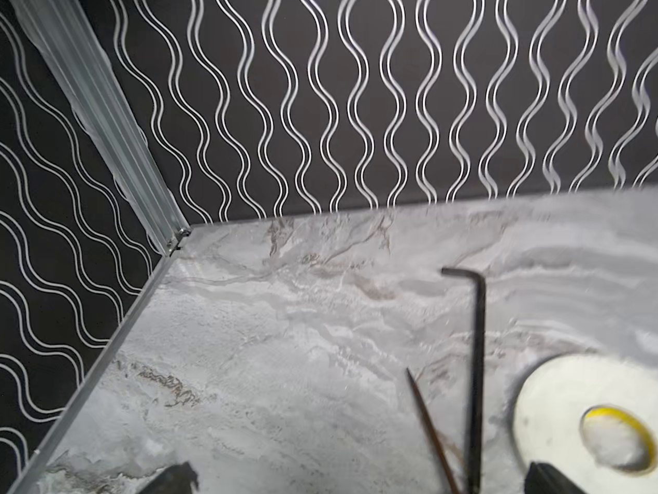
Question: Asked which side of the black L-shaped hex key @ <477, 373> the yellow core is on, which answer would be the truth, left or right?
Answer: Right

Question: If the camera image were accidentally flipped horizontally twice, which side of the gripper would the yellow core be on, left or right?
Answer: Right

